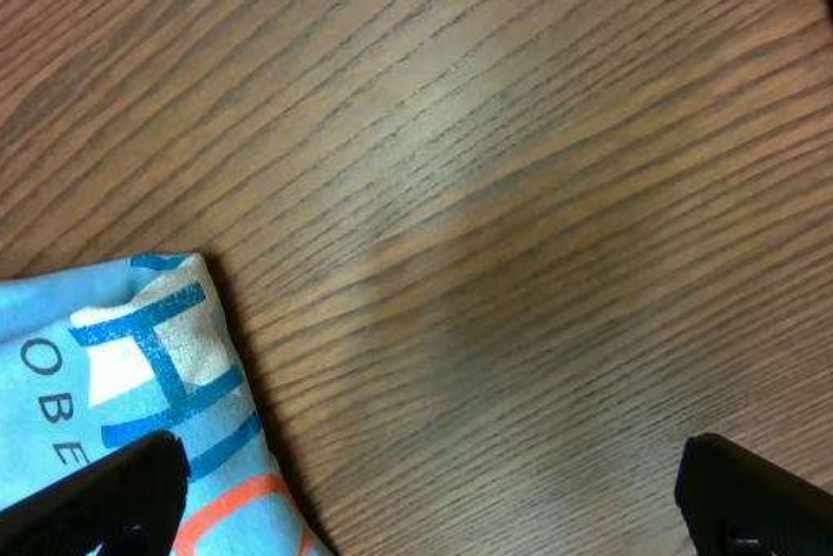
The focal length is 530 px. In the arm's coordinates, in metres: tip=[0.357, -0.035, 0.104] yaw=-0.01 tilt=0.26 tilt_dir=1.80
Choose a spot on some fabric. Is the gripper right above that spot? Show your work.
Fabric: at (72, 359)
Spot straight below the gripper: (451, 305)
Gap right in the image ≈ -0.130 m
Gap up in the image ≈ -0.012 m
Image right, in the arm's axes = (cos(yaw), sin(yaw)) = (cos(-0.01), sin(-0.01)) = (1.000, -0.010)
Image up, in the arm's axes = (-sin(yaw), cos(yaw)) = (0.010, 1.000)
Move = gap right * image right + gap up * image up = -0.130 * (1.000, -0.010) + (-0.012) * (0.010, 1.000) = (-0.130, -0.011) m
Goal = tip + move = (0.357, -0.035) + (-0.130, -0.011) = (0.227, -0.046) m
Distance to move = sqrt((-0.130)^2 + (-0.011)^2) = 0.130 m
Lined up (within 0.02 m)? 0.130 >= 0.02, so no
